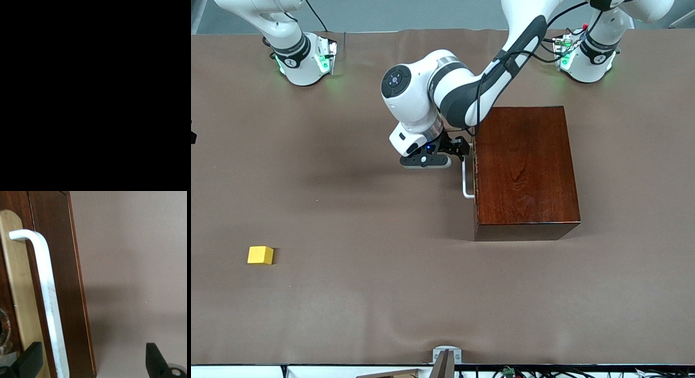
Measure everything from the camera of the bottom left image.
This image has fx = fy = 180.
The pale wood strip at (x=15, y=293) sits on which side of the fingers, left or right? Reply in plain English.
Easy: left.
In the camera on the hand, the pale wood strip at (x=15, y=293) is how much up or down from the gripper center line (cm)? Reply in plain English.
Jog 5.5 cm up.
